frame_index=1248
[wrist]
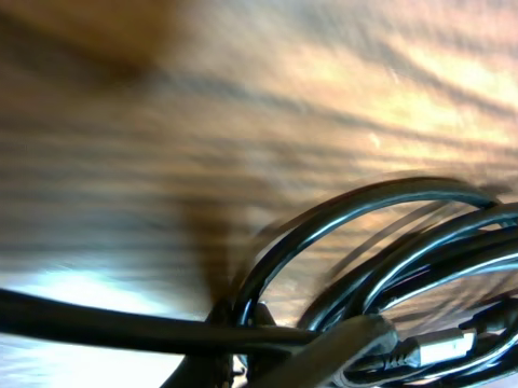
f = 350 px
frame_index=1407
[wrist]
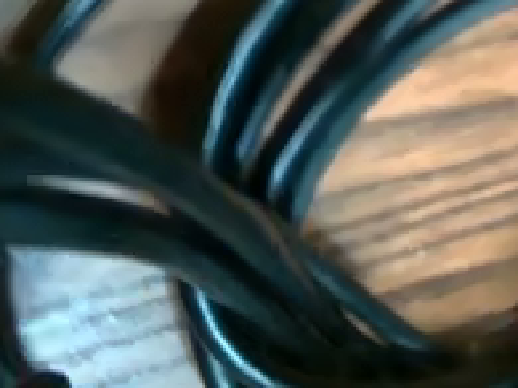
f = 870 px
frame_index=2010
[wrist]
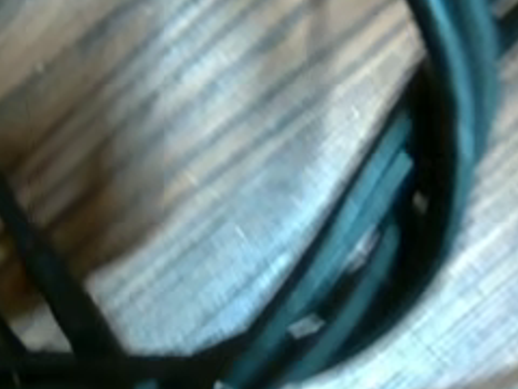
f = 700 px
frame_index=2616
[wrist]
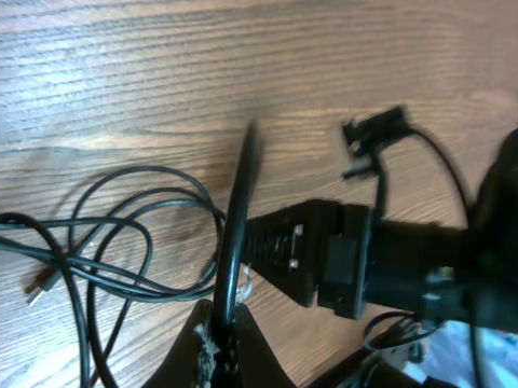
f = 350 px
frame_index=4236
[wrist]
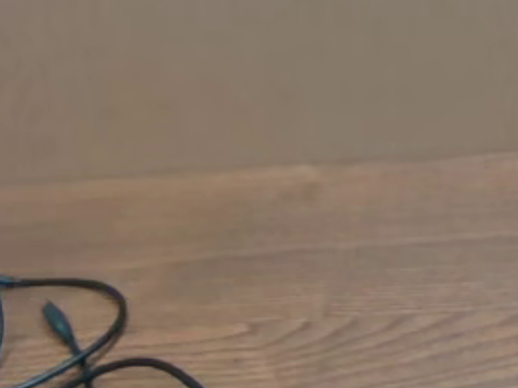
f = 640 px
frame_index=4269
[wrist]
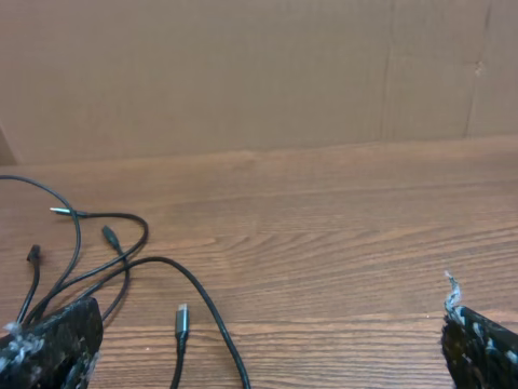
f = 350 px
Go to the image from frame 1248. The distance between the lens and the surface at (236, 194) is 7.2 centimeters.
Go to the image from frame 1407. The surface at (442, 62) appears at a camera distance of 11.8 centimeters.
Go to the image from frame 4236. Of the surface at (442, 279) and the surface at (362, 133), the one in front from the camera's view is the surface at (442, 279).
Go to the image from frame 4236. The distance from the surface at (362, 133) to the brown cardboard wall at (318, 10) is 11.9 centimeters.
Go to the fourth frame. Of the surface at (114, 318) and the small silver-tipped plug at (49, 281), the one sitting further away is the surface at (114, 318).
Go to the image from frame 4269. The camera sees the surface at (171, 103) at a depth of 59.5 centimeters.
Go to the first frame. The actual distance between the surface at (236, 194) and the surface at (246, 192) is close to 0.2 centimeters.
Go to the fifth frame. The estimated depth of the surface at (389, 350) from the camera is 36.3 centimeters.
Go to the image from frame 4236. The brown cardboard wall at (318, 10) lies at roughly 57.0 centimeters from the camera.
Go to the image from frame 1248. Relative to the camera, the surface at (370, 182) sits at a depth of 8.4 centimeters.
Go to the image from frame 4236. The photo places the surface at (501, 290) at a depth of 39.4 centimeters.
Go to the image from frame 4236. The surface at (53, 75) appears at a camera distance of 63.5 centimeters.
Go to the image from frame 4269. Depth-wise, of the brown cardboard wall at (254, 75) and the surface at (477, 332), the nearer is the surface at (477, 332).
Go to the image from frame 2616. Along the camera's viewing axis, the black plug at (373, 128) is 25.0 centimeters out.
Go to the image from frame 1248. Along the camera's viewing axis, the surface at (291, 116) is 6.5 centimeters out.
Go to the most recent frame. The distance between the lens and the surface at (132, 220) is 46.1 centimeters.
